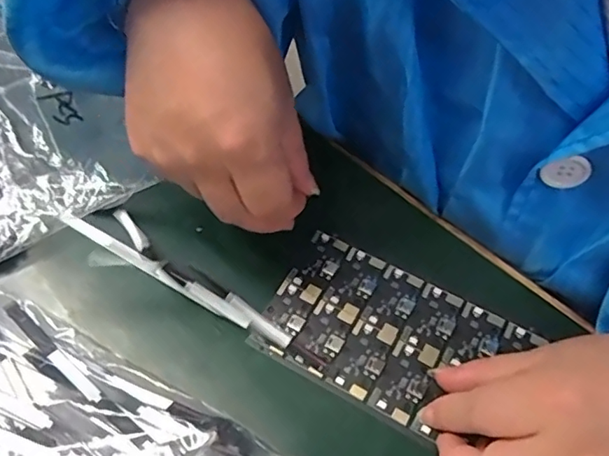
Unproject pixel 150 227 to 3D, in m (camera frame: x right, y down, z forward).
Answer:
(-0.090, 0.000, 0.313)

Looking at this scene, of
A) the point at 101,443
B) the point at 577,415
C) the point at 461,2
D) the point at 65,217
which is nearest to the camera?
the point at 461,2

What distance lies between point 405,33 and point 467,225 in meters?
0.123

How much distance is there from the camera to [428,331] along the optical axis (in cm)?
27.5

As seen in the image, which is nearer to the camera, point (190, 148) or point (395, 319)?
point (190, 148)

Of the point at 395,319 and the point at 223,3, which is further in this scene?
the point at 395,319

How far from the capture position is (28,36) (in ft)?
0.750

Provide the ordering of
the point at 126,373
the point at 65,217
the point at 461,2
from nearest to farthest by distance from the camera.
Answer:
the point at 461,2 < the point at 126,373 < the point at 65,217

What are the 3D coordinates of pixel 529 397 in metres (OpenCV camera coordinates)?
(0.089, 0.067, 0.212)

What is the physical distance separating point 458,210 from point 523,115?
8.1 centimetres

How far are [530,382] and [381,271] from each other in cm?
9.8

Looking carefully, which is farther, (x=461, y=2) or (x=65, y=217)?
(x=65, y=217)

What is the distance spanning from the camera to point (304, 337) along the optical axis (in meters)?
0.276

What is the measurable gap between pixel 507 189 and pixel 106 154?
23.1 cm

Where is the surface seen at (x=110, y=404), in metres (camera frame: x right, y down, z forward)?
(-0.091, 0.083, 0.253)

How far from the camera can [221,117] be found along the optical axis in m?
0.208

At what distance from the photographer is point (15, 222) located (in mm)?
298

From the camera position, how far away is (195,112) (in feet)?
0.683

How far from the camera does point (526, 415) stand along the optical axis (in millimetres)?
210

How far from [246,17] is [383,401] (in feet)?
0.601

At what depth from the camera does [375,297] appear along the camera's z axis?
286 mm

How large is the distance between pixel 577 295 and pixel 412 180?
104 mm

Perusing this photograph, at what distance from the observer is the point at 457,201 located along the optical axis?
11.22 inches
